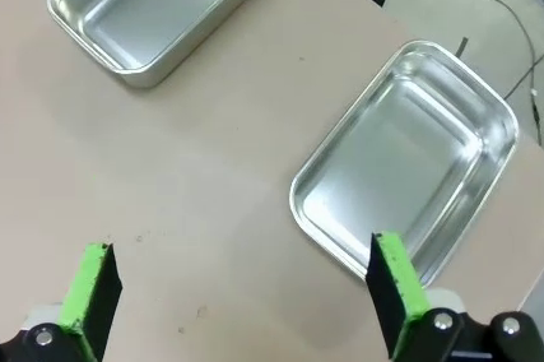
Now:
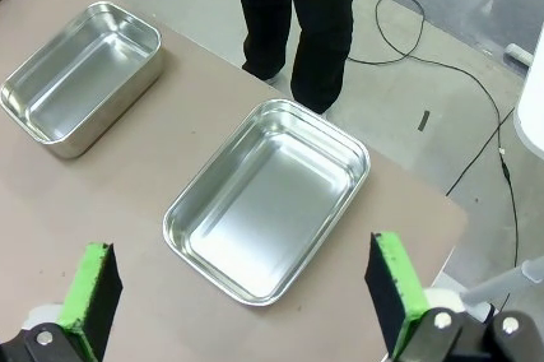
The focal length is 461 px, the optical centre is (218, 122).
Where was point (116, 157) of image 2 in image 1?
[205, 90]
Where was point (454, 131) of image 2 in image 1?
[489, 64]
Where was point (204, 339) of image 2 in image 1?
[316, 325]
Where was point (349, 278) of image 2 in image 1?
[472, 257]
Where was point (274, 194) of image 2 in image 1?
[400, 153]
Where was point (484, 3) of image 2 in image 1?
out of view
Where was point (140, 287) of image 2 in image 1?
[240, 261]
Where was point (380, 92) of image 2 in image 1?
[418, 11]
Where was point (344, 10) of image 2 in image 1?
out of view
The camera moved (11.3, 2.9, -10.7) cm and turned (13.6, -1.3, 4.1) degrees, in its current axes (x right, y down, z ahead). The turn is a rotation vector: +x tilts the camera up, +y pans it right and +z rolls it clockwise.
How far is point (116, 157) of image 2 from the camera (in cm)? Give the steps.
Match in image 1: (205, 90)
Lens distortion: small
Without the rotation = (205, 90) rotated by (-13.6, 1.3, -4.1) degrees = (217, 201)
Disparity in x = 217 − 116 = 101 px
Pixels from centre = 217 − 218 = -1 px
Depth = (focal length × move right − pixels from centre × move ahead) / disparity = (461 × 11.3 − (-1) × (-10.7)) / 101 = (5209.3 − 10.7) / 101 = 5198.6 / 101 = 51.5 cm
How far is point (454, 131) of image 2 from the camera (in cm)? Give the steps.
Match in image 1: (489, 64)
Lens distortion: too large to triangulate
Depth ≈ 142.4 cm
